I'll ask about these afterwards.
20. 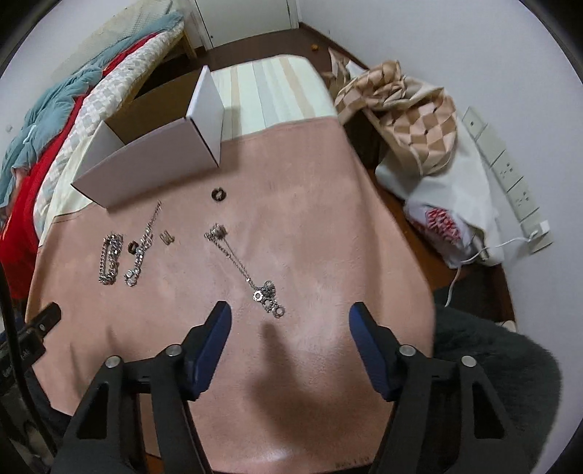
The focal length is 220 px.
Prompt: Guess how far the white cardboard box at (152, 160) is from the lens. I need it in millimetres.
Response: 181mm.

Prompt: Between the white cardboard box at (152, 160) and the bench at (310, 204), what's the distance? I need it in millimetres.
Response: 161mm.

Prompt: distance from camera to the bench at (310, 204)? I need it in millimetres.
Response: 188mm.

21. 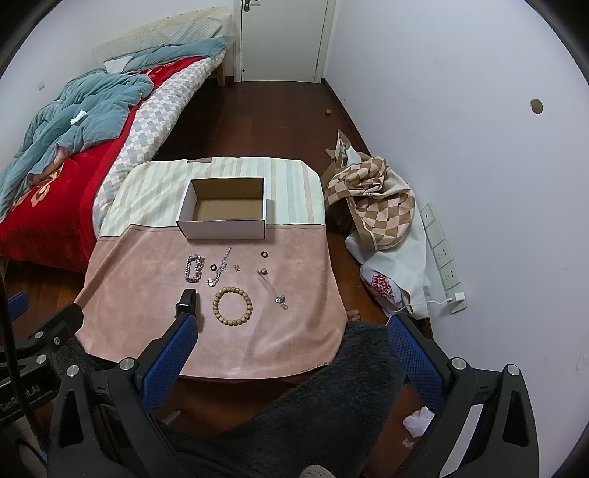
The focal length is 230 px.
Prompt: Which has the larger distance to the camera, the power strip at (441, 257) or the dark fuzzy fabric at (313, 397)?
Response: The power strip.

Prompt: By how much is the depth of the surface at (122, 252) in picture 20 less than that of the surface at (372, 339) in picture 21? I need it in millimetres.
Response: 148mm.

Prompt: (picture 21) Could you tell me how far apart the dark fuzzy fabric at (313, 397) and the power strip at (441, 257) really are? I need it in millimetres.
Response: 733mm.

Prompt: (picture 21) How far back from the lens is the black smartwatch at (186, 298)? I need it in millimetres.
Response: 371mm.

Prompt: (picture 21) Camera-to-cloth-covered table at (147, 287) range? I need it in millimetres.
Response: 409mm.

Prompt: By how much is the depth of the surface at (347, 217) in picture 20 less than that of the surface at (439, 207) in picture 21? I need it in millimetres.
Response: 561mm.

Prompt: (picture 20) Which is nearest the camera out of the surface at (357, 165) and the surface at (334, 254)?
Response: The surface at (334, 254).

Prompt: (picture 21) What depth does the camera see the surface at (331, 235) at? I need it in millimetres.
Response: 1055mm.

